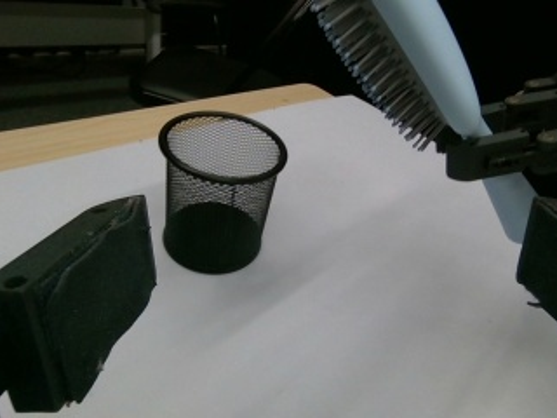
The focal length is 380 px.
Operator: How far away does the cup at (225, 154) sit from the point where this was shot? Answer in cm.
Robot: 32.1 centimeters, roughly.
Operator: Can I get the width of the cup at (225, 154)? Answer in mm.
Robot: I'd put it at 75 millimeters.
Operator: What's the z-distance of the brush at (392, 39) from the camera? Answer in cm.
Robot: Approximately 16.1 centimeters.
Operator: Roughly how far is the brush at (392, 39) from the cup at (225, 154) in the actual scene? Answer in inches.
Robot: Around 7.7 inches, point to point.
